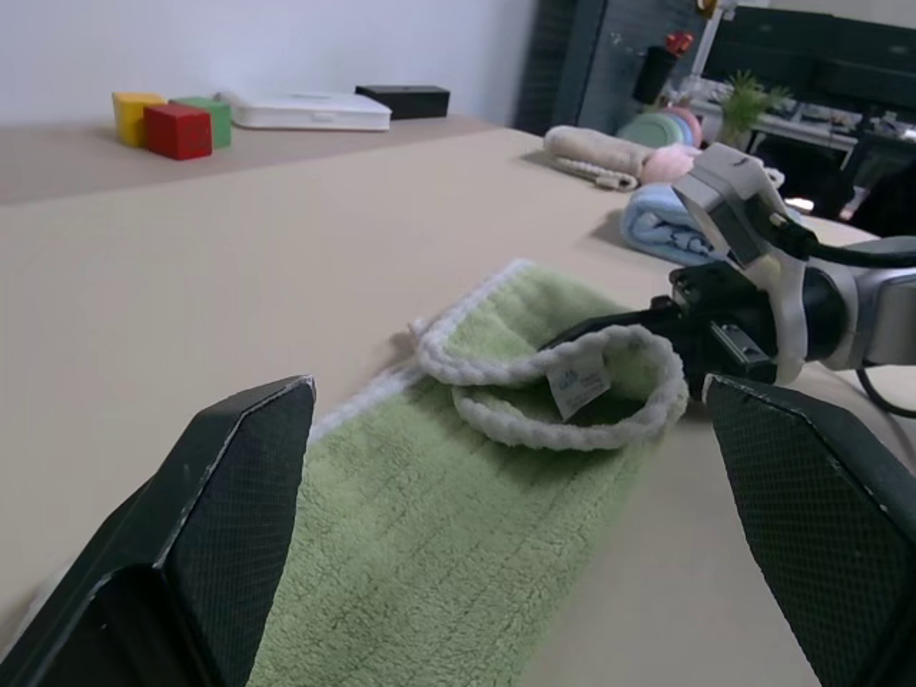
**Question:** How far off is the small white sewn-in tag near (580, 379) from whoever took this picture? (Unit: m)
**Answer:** 0.239 metres

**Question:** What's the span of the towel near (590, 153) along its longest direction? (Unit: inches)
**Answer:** 5.1 inches

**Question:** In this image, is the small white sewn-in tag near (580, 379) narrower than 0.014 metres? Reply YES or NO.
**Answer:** NO

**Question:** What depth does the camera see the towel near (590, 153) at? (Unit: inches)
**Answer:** 27.5 inches

